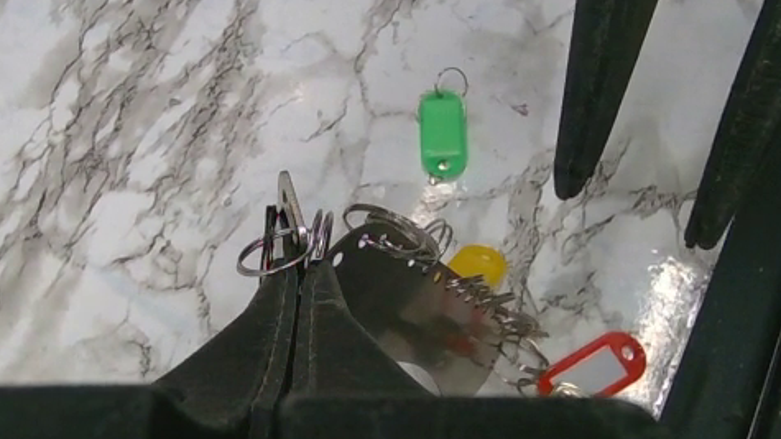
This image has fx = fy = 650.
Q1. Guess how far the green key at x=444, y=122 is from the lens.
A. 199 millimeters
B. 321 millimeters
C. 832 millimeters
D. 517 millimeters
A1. B.

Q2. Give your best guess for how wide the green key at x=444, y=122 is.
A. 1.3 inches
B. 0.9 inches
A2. B.

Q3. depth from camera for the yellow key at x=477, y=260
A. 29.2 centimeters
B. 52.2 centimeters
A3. A.

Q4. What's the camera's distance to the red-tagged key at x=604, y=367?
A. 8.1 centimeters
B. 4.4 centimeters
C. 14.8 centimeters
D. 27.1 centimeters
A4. D.

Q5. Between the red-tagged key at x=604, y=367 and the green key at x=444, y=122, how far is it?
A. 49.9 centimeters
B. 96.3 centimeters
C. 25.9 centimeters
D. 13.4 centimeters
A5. D.

